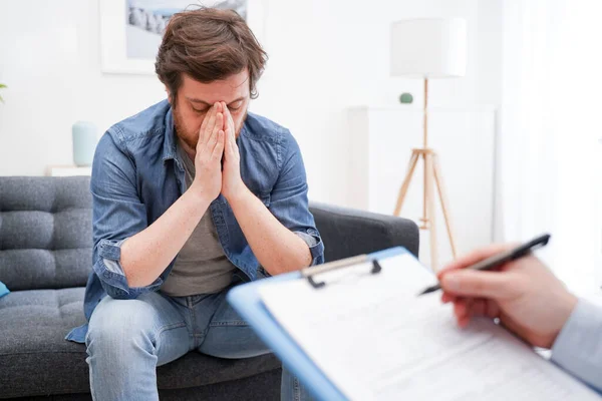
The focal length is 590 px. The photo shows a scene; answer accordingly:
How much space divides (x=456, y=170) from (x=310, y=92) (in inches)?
39.8

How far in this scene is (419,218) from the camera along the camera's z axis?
345 centimetres

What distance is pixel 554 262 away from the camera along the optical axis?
3.25m

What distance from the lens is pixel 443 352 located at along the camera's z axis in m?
0.63

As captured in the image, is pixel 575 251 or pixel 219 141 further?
pixel 575 251

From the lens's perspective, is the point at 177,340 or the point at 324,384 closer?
the point at 324,384

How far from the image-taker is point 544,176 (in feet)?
10.9

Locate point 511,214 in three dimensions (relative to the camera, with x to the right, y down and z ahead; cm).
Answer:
(127, 8, 359)

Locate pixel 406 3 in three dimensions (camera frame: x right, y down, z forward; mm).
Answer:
(631, -1175, 3541)

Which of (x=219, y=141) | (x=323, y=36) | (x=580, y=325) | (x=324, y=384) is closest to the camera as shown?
(x=324, y=384)

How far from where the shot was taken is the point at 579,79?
3061mm

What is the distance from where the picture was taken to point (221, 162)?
1332mm

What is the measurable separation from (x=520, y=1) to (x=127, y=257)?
2.98 meters

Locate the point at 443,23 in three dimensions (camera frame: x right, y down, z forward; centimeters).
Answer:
(69, -86, 288)

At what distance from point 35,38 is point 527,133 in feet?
8.67

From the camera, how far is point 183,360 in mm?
1393

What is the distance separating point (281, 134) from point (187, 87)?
0.97 feet

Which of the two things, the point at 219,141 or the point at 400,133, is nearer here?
the point at 219,141

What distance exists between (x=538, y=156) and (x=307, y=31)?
4.85ft

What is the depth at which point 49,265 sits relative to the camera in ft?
6.75

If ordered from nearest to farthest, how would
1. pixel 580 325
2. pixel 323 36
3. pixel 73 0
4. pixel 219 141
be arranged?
pixel 580 325
pixel 219 141
pixel 73 0
pixel 323 36

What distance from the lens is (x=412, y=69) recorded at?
2.93 metres

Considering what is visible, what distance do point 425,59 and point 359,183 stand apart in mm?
832
